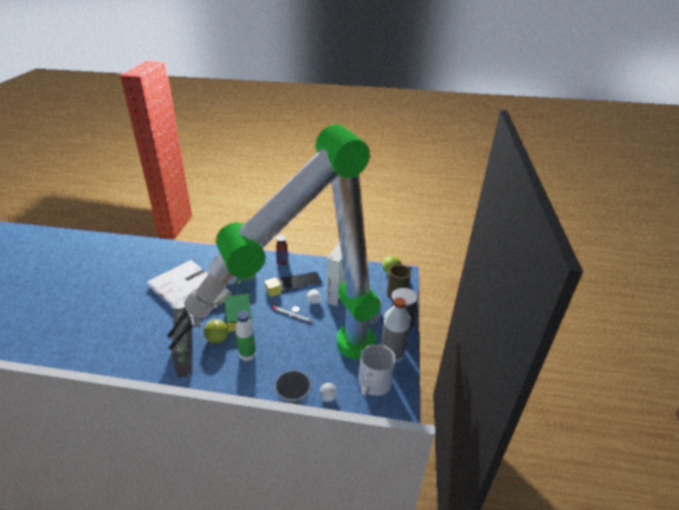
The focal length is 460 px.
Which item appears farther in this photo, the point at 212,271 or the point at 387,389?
the point at 387,389

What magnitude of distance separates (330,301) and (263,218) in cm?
58.8

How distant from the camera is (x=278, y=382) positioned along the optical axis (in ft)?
3.658

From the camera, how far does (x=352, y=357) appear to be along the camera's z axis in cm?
127.3

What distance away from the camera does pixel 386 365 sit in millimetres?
1226

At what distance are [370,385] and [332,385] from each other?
0.093m

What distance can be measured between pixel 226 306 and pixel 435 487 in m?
1.025

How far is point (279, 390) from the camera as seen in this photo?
1125 mm

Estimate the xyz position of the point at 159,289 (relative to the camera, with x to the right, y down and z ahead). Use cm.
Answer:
(-57.2, 11.0, 144.9)

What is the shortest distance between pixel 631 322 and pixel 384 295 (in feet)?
5.408

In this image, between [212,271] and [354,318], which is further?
[354,318]

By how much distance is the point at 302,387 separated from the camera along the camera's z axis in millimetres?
1149

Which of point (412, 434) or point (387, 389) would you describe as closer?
point (412, 434)

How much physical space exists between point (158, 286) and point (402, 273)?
780mm

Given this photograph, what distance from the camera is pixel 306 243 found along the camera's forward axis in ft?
9.481

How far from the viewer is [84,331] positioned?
132.2cm

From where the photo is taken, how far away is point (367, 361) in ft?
4.024

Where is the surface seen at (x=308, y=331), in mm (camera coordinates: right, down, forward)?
(-91, 225, 1355)

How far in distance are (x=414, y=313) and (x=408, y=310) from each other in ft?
0.095

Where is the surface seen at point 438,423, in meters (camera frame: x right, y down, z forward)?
(0.376, 0.648, 1.811)

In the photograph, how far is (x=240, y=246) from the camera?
886mm
